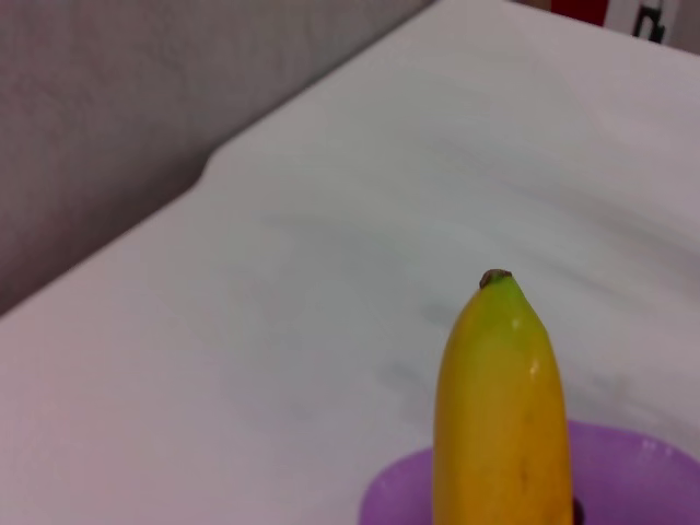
Q: How far does the point at (605, 36) lie from the point of view of this shot, in cm? Answer in a sentence.
A: The estimated depth of the point at (605, 36) from the camera is 72.1 cm.
Q: Check whether the distance from the camera to the point at (73, 404) exceeds 100 cm.
A: No
Q: How far is the point at (78, 27) away from the point at (603, 106), in cm? Answer in a sentence.
A: In the real scene, the point at (78, 27) and the point at (603, 106) are separated by 46.5 cm, point to point.
Q: Quick one: depth of the point at (238, 452), in cm? Answer in a sentence.
A: The camera's distance to the point at (238, 452) comes out to 42.1 cm.
Q: Which is farther away in this picture, the point at (67, 342) or the point at (603, 106)? Answer in a sentence.
A: For the point at (67, 342) versus the point at (603, 106), the deeper object is the point at (603, 106).
Q: please estimate depth for the point at (615, 77)
(in cm) Answer in a sentence.
A: Seen from the camera, the point at (615, 77) lies at a depth of 67.0 cm.
Q: Give me the range from the camera to the point at (78, 27). (in cm) Answer in a sentence.
A: Measured from the camera, the point at (78, 27) is 49.6 cm away.
